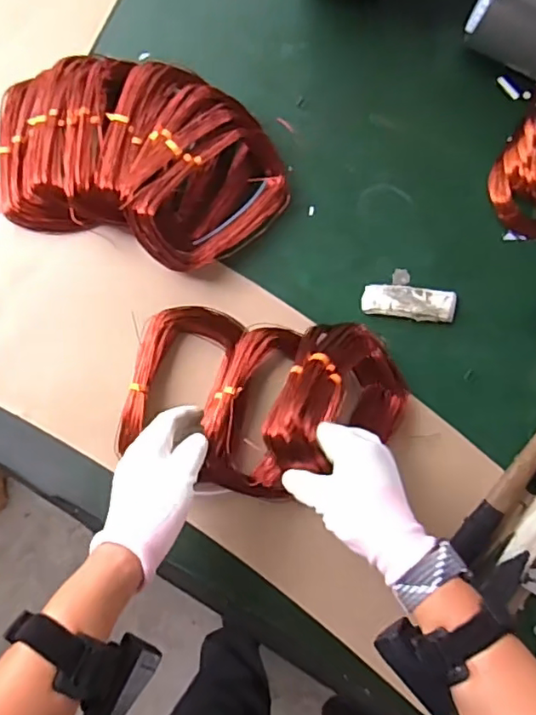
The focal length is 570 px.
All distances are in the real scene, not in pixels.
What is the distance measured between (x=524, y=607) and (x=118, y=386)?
19.36 inches

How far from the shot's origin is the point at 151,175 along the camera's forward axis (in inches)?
23.17

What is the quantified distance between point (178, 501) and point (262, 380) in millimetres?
202

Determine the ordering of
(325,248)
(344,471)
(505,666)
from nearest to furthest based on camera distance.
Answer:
(505,666) < (344,471) < (325,248)

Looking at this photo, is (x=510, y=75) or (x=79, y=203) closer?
(x=79, y=203)

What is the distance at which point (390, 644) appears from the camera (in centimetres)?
45.7

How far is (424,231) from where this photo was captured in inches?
26.22

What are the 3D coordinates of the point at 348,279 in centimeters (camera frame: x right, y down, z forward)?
(9.1, -8.8, 64.5)

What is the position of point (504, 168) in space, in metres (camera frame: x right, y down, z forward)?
(0.279, -0.223, 0.675)

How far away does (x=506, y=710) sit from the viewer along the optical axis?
0.378 meters

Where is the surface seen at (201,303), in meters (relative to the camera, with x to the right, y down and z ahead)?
(-0.074, -0.060, 0.632)

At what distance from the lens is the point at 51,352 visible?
2.055ft

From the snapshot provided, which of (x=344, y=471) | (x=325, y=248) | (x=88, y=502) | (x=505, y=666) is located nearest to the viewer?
(x=505, y=666)

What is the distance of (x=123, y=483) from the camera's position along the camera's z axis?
0.470 m

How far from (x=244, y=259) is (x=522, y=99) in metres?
0.385

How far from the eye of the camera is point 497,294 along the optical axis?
646 mm

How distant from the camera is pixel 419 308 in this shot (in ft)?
2.079

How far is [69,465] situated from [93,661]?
24.5 centimetres

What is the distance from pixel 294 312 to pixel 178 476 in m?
0.244

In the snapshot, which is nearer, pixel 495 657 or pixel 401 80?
pixel 495 657

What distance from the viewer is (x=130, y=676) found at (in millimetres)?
417

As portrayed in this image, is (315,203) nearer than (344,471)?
No

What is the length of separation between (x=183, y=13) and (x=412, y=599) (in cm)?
67.8
